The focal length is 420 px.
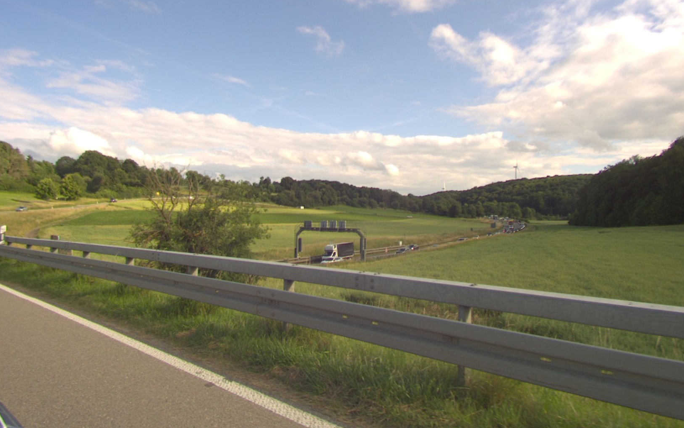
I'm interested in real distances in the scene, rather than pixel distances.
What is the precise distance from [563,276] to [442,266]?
16.7 meters

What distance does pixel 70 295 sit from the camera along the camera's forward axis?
8.78 m

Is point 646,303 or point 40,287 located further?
point 646,303

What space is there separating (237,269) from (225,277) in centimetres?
76

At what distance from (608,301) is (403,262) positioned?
31.0m

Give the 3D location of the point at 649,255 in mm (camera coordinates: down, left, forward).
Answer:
(5499, -42595, 60044)

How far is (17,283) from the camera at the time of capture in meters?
10.5

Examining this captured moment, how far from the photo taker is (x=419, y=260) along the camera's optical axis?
6556 cm

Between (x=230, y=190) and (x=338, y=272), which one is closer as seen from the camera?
(x=230, y=190)

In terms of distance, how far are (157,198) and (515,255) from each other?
6239 cm

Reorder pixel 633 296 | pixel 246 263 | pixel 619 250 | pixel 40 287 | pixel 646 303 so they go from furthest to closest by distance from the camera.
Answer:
pixel 619 250
pixel 633 296
pixel 646 303
pixel 246 263
pixel 40 287

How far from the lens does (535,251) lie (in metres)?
75.0

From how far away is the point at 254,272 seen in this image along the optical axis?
20.7 m

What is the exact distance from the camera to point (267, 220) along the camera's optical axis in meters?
23.1

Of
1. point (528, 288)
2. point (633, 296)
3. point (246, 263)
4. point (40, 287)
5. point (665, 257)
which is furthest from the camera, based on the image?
point (665, 257)

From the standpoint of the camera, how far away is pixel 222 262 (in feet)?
69.3

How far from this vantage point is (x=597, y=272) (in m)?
46.0

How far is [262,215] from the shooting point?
2303 cm

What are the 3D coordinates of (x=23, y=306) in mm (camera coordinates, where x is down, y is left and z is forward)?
(1843, 6562, 8427)

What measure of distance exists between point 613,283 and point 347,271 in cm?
2740

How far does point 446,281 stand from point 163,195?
102 feet

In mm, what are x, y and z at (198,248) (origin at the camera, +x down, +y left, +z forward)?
(1838, 7838, 22549)

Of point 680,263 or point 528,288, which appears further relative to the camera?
point 680,263
